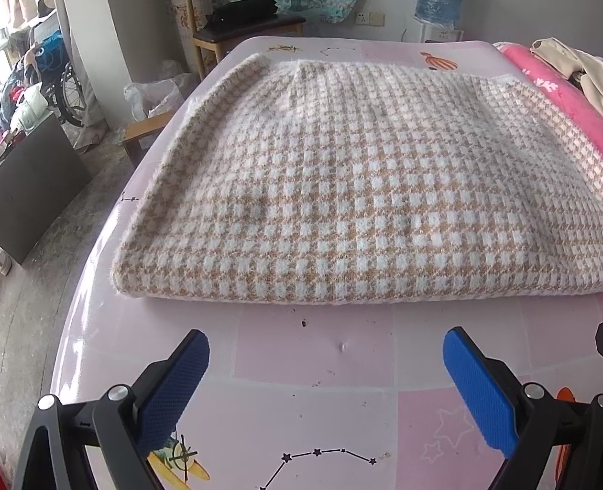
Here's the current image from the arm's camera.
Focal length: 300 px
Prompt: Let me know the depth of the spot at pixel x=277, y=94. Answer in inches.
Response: The camera is 10.5in from the spot at pixel x=277, y=94.

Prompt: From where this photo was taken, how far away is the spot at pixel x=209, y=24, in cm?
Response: Somewhere near 94.3cm.

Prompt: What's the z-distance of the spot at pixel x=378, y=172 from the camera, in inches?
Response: Around 7.2in.

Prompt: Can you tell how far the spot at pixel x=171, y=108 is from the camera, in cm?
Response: Estimated at 113.6cm.

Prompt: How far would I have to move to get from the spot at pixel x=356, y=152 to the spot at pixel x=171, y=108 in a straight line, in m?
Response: Around 1.264m.

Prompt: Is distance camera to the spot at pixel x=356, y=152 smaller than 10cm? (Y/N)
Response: N

